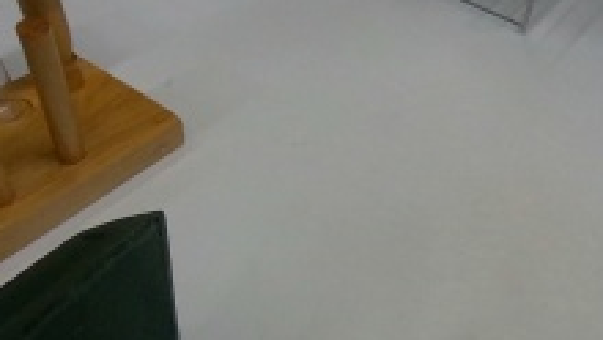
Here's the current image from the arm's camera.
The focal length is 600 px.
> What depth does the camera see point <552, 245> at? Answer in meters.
0.241 m
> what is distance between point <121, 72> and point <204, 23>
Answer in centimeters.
6.1 cm
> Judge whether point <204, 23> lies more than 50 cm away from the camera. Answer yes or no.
No
